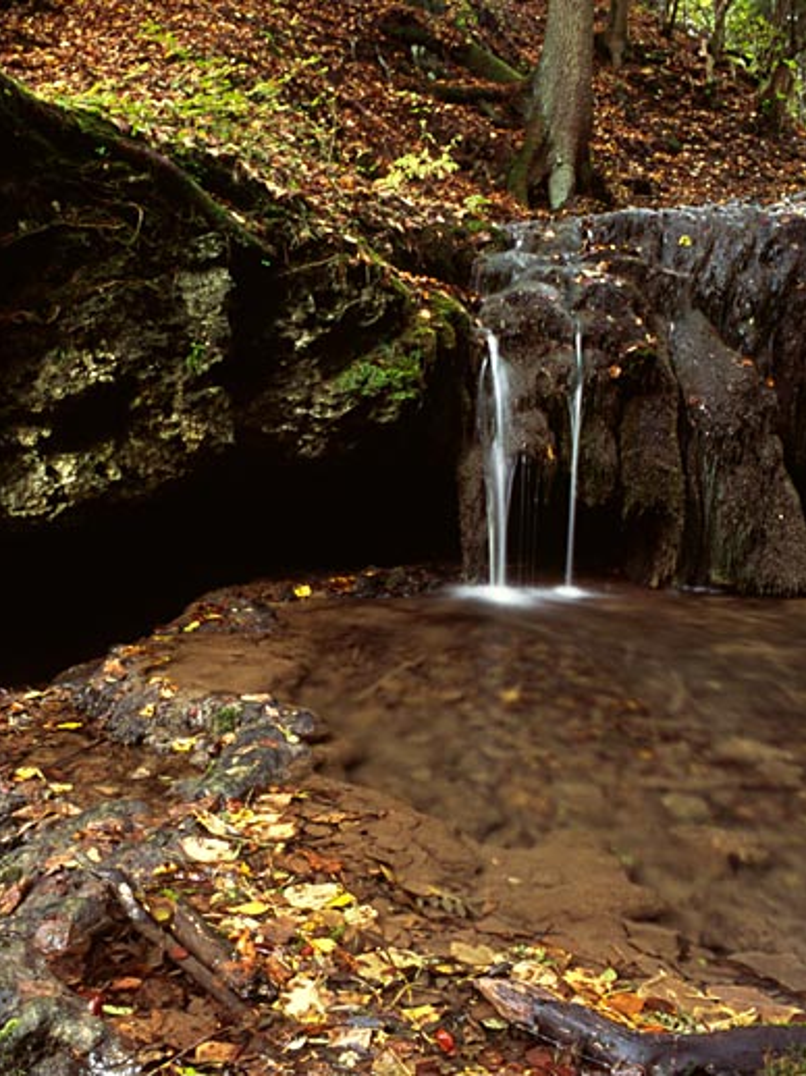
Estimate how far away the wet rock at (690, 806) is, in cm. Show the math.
Opposite edges: (662, 803), (712, 812)
Physical size ≈ 22.3 cm
Size in pixels = √((712 − 662)² + (812 − 803)²) = 51 px
Focal length ≈ 780 px
Depth = focal length × physical size ÷ size in pixels = 780 × 22.3 ÷ 51 = 341.1 cm
